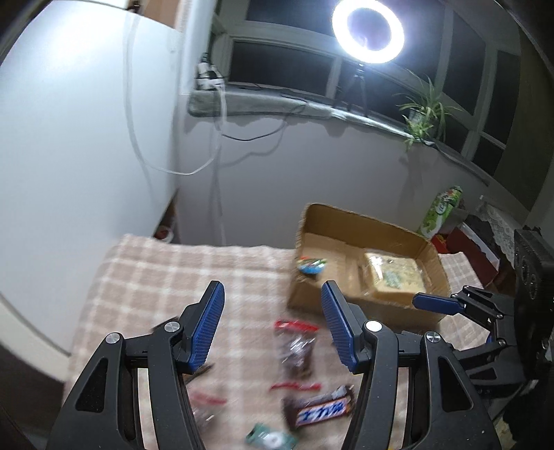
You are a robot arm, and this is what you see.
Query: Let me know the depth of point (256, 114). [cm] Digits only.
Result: 56.0
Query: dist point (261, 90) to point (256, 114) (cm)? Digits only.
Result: 73.2
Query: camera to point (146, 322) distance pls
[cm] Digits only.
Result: 21.1
